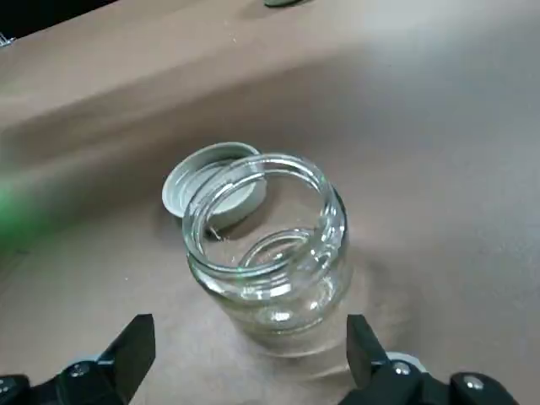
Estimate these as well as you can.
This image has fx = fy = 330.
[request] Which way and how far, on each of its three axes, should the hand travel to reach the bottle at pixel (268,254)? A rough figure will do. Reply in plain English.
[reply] Roughly 1 cm to the right, 1 cm up and 7 cm forward.
